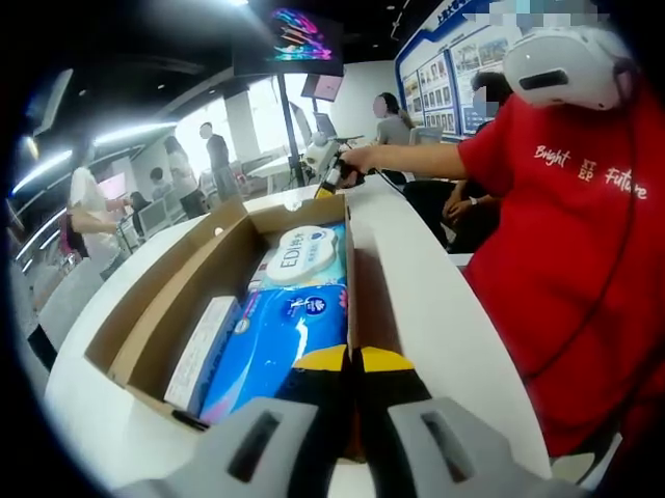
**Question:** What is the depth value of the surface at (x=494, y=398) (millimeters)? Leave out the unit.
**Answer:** 113

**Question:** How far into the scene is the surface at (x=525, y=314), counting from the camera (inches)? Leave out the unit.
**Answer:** 5.7

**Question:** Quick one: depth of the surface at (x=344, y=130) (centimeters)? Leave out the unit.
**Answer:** 381.9

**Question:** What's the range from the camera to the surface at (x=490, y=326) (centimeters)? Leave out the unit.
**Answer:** 17.3

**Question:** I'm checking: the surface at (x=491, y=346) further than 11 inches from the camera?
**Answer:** no

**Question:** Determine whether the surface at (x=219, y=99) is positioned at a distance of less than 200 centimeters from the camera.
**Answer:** no

